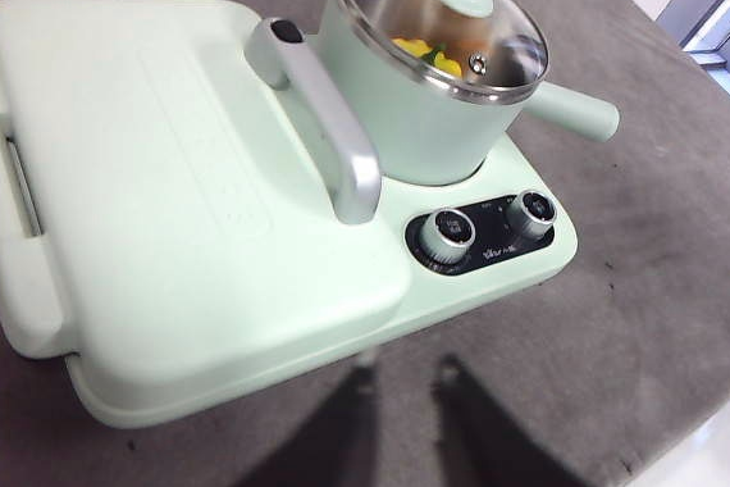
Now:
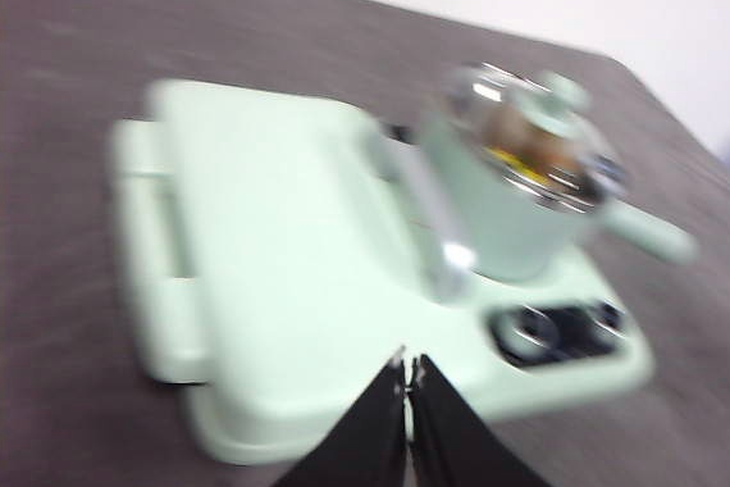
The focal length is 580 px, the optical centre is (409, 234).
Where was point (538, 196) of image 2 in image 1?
[453, 90]
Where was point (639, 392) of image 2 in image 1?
[574, 274]
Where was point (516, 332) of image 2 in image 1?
[439, 238]
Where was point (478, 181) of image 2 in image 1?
[381, 80]
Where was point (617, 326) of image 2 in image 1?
[546, 214]
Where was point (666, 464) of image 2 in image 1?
[602, 340]
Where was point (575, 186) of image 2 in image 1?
[494, 72]
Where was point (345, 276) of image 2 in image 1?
[239, 207]
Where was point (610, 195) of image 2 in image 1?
[532, 77]
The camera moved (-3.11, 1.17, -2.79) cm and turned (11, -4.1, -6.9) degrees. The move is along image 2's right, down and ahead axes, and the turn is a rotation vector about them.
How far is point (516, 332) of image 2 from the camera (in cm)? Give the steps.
In image 1: (439, 238)
Lens distortion: small
Corrected for the turn = (439, 238) rotated by (-11, 4.1, 6.9) degrees = (474, 357)
Shift in x = 474 − 516 = -42 px
Pixels from centre = 474 − 409 = 65 px
Depth = (focal length × move right − pixels from centre × move ahead) ÷ shift = (580 × (-3.11) − 65 × (-2.79)) ÷ (-42) = (-1803.8 − (-181.35)) ÷ (-42) = -1622.45 ÷ (-42) = 38.6 cm
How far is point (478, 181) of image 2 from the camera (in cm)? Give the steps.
In image 1: (381, 80)
Lens distortion: small
Corrected for the turn = (381, 80) rotated by (-11, 4.1, 6.9) degrees = (434, 195)
Shift in x = 434 − 478 = -44 px
Pixels from centre = 434 − 409 = 25 px
Depth = (focal length × move right − pixels from centre × move ahead) ÷ shift = (580 × (-3.11) − 25 × (-2.79)) ÷ (-44) = (-1803.8 − (-69.75)) ÷ (-44) = -1734.05 ÷ (-44) = 39.4 cm
